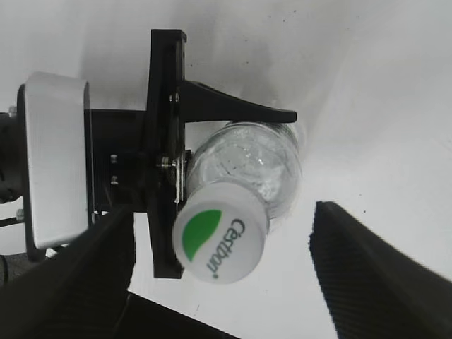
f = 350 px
(1) fingers to the cap @ x=220, y=240 how far
I need it in centimetres.
Solution: 1.0 centimeters
